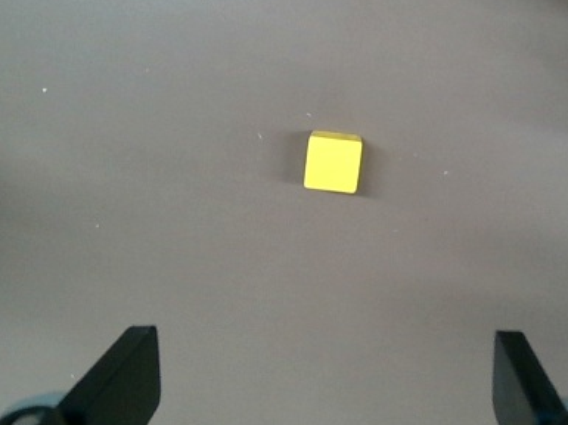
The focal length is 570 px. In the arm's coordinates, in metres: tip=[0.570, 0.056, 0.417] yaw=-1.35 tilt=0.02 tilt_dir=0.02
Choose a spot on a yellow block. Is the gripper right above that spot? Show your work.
Yellow block: at (334, 152)
Where the gripper would land: (352, 163)
Gap right in the image ≈ -0.017 m
Gap up in the image ≈ 0.010 m
Image right, in the arm's axes = (cos(yaw), sin(yaw)) = (cos(-1.35), sin(-1.35)) = (0.219, -0.976)
Image up, in the arm's axes = (-sin(yaw), cos(yaw)) = (0.976, 0.219)
Move = gap right × image right + gap up × image up = -0.017 × (0.219, -0.976) + 0.010 × (0.976, 0.219) = (0.006, 0.019) m
Target = tip + move = (0.570, 0.056) + (0.006, 0.019) = (0.576, 0.075) m
Distance to move = √(0.006² + 0.019²) = 0.01992 m
Lined up (within 0.02 m)? 0.01992 < 0.02, so yes
